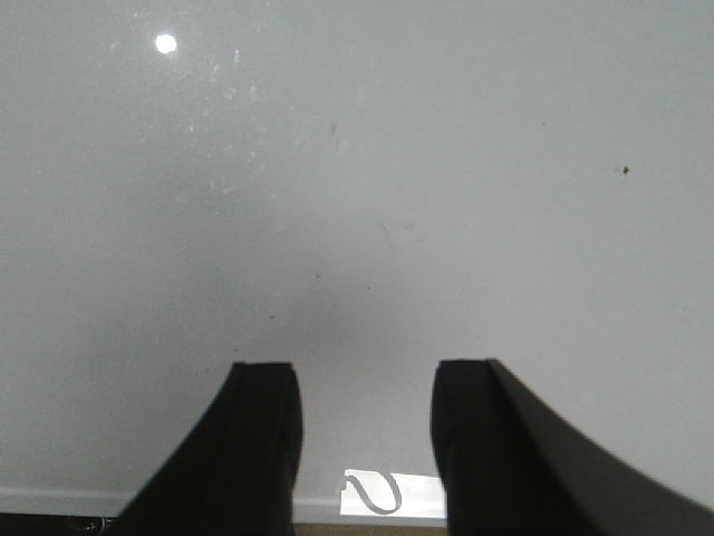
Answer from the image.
what is distance of the spot at pixel (85, 317) to the camera
In centimetres, please.

About 24.8 cm.

Find the real distance, not the image one, between the spot at pixel (355, 318) and the spot at pixel (85, 317). In centimetres, please.

About 12.2 cm.

Can you estimate how far the spot at pixel (696, 170) is from the spot at pixel (590, 366) in centimetres?

About 11.9 cm.

